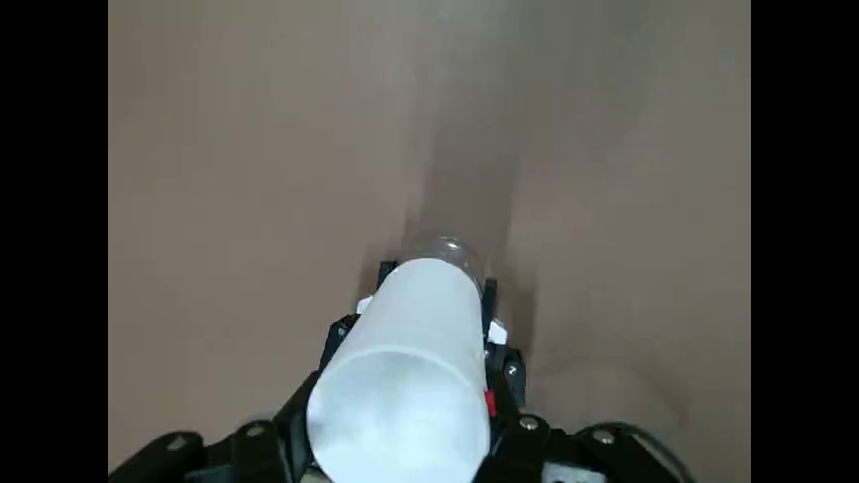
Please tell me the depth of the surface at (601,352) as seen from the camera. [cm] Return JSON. {"value_cm": 28.9}
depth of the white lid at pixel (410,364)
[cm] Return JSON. {"value_cm": 11.4}
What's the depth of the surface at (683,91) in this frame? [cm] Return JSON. {"value_cm": 25.7}
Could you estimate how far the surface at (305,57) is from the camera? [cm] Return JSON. {"value_cm": 28.3}
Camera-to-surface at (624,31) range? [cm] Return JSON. {"value_cm": 25.6}
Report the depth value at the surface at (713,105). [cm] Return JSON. {"value_cm": 25.7}
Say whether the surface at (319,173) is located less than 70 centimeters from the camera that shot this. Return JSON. {"value": true}
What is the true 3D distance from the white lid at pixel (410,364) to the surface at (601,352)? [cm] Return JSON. {"value_cm": 22.5}
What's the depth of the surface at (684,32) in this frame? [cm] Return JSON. {"value_cm": 25.2}
